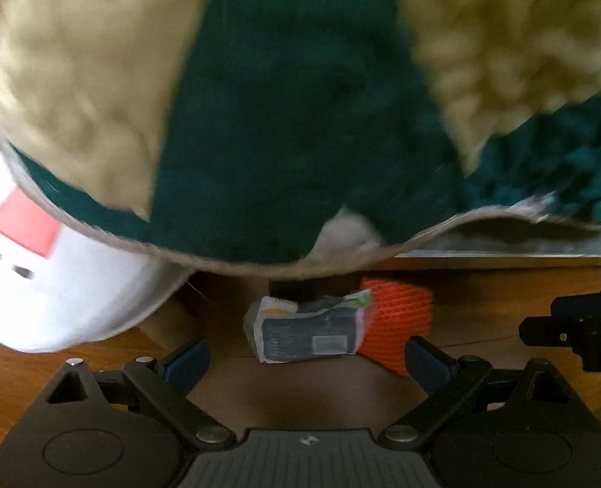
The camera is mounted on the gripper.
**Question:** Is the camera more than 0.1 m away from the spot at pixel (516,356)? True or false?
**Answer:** true

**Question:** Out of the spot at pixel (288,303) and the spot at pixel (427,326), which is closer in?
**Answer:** I'd say the spot at pixel (288,303).

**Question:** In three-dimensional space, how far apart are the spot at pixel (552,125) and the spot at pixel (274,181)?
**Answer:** Somewhere around 0.118 m.

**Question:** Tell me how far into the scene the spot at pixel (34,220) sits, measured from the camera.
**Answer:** Approximately 0.166 m.

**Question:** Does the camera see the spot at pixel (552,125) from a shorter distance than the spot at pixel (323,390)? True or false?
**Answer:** true

